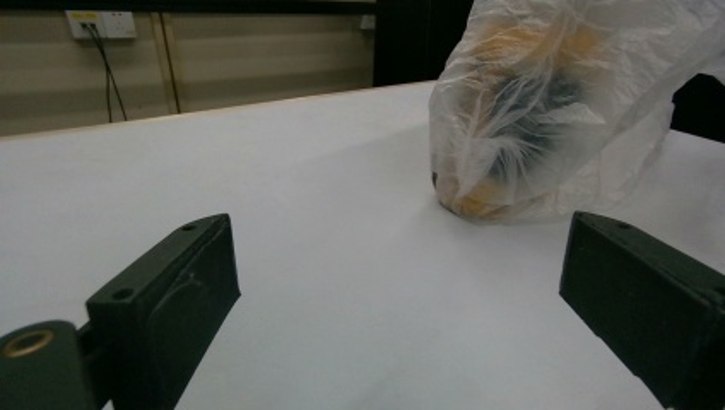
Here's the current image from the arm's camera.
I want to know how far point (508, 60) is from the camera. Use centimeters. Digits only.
23.4
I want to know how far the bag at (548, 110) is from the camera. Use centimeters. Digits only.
24.2
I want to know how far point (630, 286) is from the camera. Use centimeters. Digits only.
7.5
